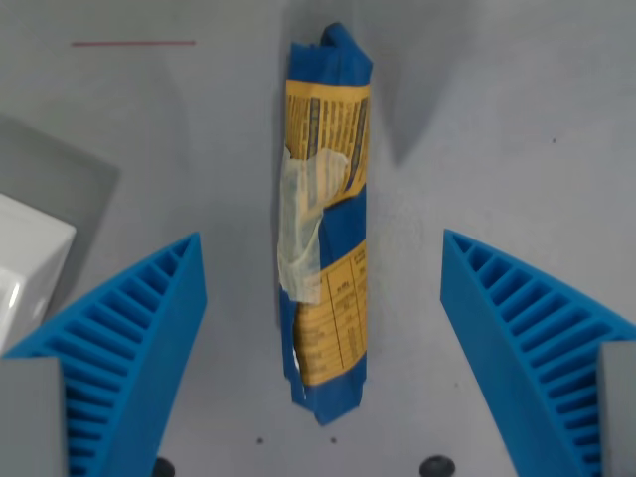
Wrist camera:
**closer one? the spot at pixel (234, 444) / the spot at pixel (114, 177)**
The spot at pixel (114, 177) is the nearer one.

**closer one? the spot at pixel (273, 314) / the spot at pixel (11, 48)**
The spot at pixel (11, 48) is the nearer one.

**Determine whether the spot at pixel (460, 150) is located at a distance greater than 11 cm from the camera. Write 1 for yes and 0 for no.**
1

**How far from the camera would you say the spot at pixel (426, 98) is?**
It's roughly 23.2 cm from the lens.

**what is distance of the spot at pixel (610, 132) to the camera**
I'd say 23.7 cm.

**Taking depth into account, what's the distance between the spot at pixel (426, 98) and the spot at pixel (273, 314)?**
I get 11.4 cm.

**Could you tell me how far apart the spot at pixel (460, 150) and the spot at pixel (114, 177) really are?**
Straight line: 13.9 cm.

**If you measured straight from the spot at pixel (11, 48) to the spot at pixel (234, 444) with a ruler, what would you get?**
~20.1 cm

